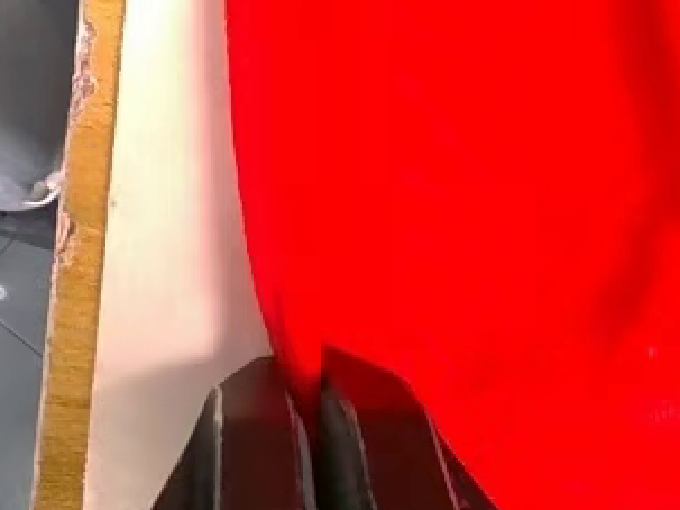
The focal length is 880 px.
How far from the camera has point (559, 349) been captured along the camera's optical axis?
10.8 centimetres

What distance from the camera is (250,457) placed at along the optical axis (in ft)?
0.255

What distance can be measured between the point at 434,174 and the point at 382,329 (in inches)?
0.80

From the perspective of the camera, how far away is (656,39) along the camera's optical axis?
11.7cm

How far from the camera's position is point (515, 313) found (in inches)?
4.27

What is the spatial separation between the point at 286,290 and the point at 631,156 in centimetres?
4.7

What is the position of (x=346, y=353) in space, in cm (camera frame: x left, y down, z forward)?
(-0.1, 1.1, 9.8)

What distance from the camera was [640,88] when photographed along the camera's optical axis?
0.116m

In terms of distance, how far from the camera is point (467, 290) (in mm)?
107

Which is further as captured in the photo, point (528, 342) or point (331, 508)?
point (528, 342)

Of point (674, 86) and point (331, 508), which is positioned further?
point (674, 86)

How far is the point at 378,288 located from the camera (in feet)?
0.344

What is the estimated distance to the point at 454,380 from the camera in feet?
0.344

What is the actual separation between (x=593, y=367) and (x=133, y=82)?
0.210 ft

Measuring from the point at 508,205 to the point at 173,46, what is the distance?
45 mm

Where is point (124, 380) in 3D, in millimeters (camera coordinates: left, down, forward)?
(23, 14, 93)

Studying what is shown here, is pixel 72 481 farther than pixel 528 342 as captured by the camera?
No

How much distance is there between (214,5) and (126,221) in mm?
31

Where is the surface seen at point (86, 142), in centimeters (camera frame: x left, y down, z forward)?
(2.9, -1.3, 9.7)

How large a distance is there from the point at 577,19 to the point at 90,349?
0.076 m

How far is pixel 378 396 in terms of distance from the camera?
0.089m
